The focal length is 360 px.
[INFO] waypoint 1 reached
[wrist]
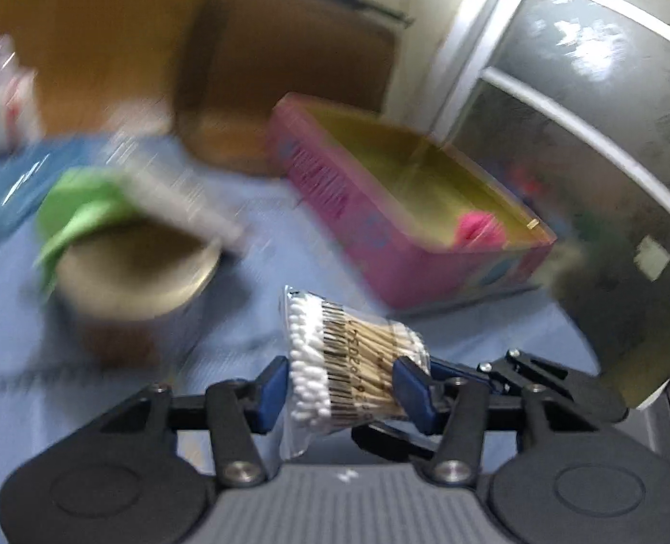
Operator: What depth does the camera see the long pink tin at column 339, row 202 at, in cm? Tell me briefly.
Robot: Around 31.0 cm.
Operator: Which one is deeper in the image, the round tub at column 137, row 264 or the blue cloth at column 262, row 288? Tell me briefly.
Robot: The blue cloth is deeper.
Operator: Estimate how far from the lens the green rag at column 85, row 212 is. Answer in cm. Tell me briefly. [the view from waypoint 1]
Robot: 15.8 cm, roughly.
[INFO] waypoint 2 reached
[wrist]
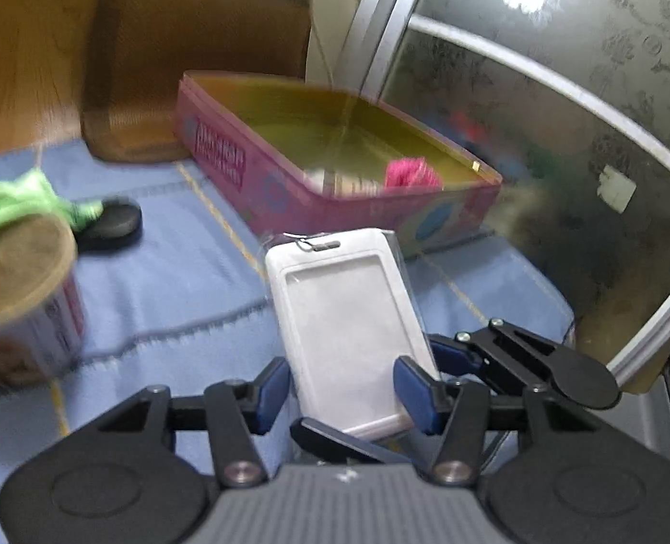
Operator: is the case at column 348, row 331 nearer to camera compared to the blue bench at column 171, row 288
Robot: Yep.
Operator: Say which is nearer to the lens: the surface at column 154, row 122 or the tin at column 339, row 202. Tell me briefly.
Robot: The tin at column 339, row 202 is closer.
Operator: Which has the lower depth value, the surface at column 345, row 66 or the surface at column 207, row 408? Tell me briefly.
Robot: The surface at column 207, row 408 is nearer the lens.
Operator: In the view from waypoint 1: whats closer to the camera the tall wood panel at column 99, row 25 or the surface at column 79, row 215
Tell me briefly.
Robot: The surface at column 79, row 215 sits closer.
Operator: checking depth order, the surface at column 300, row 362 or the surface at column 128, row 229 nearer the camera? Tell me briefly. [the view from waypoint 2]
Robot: The surface at column 300, row 362, by the look of it.
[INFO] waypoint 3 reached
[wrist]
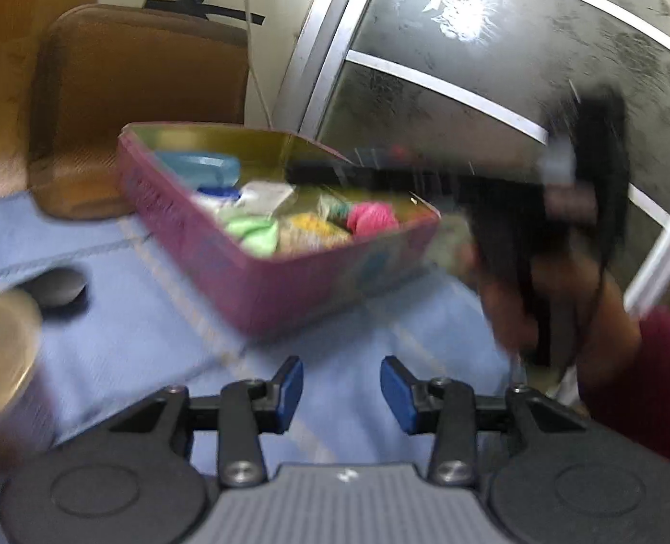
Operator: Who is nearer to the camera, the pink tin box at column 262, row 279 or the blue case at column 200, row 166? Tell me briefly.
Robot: The pink tin box is closest.
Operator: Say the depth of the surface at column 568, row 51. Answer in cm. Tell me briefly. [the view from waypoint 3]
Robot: Estimated at 38.7 cm.
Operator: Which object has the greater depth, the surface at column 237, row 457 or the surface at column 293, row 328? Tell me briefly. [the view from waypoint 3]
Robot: The surface at column 293, row 328, I'd say.
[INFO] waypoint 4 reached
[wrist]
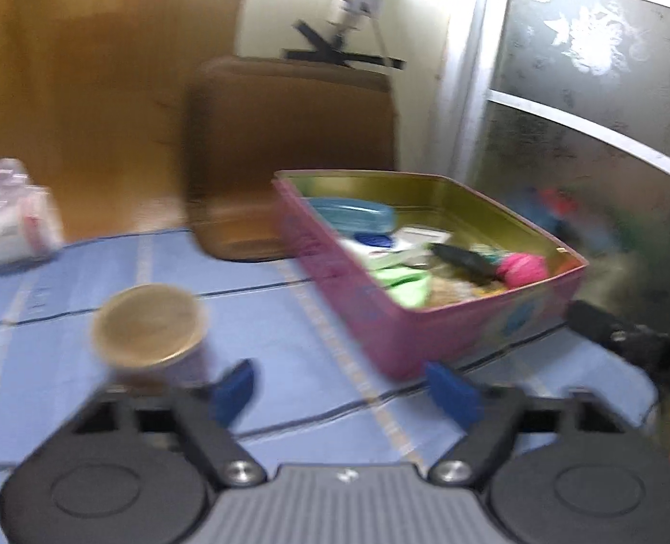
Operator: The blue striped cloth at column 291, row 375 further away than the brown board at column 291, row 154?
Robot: Nope.
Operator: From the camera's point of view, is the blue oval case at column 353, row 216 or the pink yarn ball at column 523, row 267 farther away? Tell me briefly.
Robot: The farther one is the blue oval case.
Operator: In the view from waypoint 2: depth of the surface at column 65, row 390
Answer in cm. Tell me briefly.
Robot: Roughly 13.3 cm.
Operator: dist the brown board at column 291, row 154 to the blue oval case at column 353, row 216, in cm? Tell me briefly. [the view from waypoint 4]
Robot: Around 17.9 cm.
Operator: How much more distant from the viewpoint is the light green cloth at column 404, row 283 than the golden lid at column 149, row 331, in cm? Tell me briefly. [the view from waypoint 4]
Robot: Approximately 12.4 cm.
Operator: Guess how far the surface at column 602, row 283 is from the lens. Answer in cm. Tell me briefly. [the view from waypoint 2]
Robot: Somewhere near 45.4 cm.
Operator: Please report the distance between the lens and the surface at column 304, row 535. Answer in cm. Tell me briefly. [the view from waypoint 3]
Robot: The camera is 4.3 cm from the surface at column 304, row 535.
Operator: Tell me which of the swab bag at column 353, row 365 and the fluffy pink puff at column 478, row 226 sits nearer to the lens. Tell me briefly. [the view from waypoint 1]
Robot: the swab bag
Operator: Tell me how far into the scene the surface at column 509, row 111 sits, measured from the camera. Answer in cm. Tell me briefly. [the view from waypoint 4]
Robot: Close to 54.3 cm.
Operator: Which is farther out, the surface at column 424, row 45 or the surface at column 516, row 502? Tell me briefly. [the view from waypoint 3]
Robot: Looks like the surface at column 424, row 45.
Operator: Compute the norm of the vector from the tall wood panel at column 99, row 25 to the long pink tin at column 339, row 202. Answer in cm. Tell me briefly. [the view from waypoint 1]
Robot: Roughly 40.5 cm.
